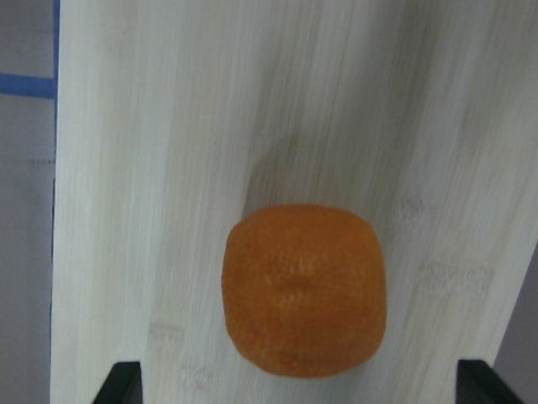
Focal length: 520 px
planar gripper move to the orange - 6 millimeters to the right and 14 millimeters up
the orange approach depth from the gripper tips - 38 millimeters
